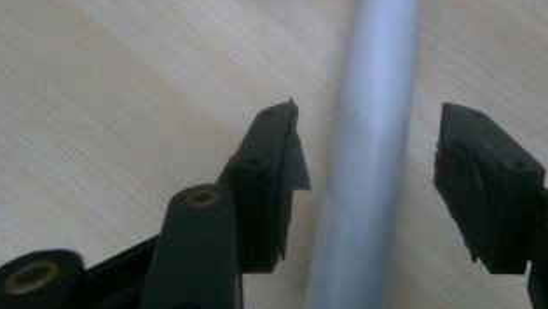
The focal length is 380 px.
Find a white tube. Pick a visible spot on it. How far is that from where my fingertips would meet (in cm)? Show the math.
Where the fingertips would meet: pixel (362, 128), depth ≈ 11.2 cm
White tube: pixel (349, 273), depth ≈ 10.9 cm
Ahead = object depth - fingertip depth = 10.9 - 11.2 = -0.3 cm
Right of the fingertips ≈ -0.4 cm
Down from the fingertips ≈ 4.2 cm
Total distance = √(ahead² + right² + down²) = √((-0.3)² + (-0.4)² + 4.2²) = 4.2 cm
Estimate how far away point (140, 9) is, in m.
0.151
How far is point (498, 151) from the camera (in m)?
0.075
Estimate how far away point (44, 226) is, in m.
0.136
